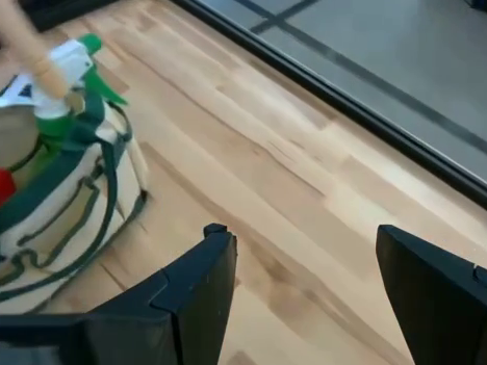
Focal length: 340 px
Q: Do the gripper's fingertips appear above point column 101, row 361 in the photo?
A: Yep.
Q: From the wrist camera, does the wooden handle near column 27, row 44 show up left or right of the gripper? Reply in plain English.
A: Should be left.
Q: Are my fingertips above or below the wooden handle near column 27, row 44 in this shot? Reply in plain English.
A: In the shot, the fingertips are below the wooden handle near column 27, row 44.
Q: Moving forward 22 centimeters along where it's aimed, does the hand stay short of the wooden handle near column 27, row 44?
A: Nope
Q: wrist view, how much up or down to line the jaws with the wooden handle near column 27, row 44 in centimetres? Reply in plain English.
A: Just 6.3 centimeters up.
